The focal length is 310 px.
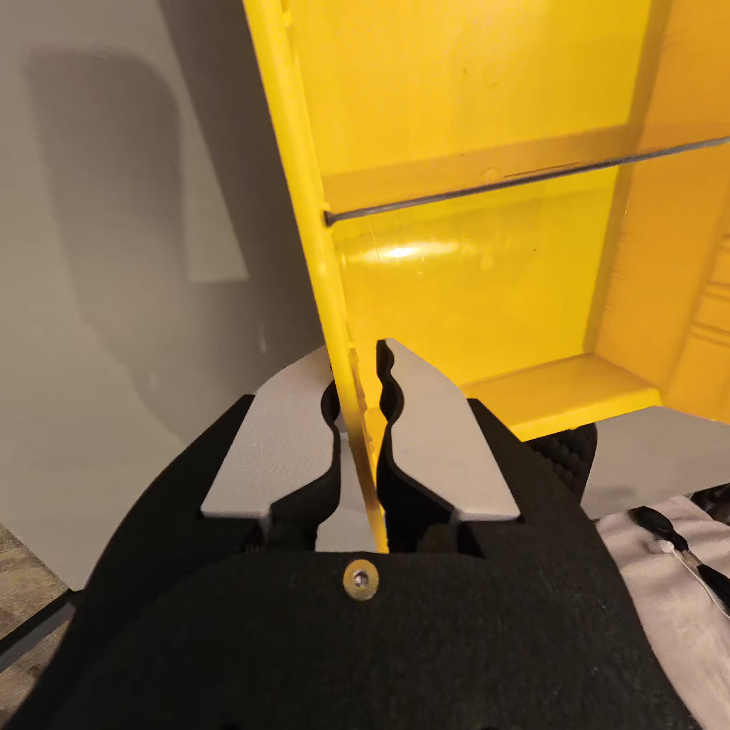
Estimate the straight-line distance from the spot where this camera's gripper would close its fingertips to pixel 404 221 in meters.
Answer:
0.08

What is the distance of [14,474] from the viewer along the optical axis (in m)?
0.19

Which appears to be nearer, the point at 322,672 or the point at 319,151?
the point at 322,672

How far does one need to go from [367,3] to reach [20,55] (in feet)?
0.45

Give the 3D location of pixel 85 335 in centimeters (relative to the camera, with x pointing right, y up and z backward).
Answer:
(-15.0, 1.6, -16.5)

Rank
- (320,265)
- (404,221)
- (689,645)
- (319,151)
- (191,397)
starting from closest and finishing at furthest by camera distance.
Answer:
1. (320,265)
2. (319,151)
3. (404,221)
4. (191,397)
5. (689,645)

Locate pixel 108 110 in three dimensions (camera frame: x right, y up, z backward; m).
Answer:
(-0.107, 0.107, -0.128)

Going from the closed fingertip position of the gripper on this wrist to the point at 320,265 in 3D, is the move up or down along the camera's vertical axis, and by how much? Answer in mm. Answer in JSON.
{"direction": "up", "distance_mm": 18}

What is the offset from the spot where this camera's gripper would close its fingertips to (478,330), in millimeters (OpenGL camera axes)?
(77, 15, -60)

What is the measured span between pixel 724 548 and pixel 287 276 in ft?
1.73

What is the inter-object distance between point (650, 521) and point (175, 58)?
555 millimetres

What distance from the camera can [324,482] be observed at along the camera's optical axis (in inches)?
2.74

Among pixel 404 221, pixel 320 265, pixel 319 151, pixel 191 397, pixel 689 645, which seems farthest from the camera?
pixel 689 645

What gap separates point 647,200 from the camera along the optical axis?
0.589 ft

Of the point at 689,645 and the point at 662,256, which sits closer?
the point at 662,256

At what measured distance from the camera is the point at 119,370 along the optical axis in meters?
0.18

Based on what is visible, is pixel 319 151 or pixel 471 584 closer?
pixel 471 584

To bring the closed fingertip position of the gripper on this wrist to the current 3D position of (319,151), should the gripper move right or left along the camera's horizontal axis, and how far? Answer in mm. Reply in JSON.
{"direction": "left", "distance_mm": 20}

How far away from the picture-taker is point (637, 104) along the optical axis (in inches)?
6.41

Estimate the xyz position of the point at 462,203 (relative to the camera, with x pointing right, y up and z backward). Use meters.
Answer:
(0.053, 0.088, -0.167)

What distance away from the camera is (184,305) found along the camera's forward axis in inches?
6.61

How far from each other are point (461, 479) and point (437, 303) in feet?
0.45

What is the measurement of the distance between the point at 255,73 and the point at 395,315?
129mm

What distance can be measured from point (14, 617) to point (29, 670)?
458 millimetres

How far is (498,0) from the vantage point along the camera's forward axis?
134mm

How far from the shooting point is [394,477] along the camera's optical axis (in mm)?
71

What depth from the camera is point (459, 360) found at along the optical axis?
0.692 feet
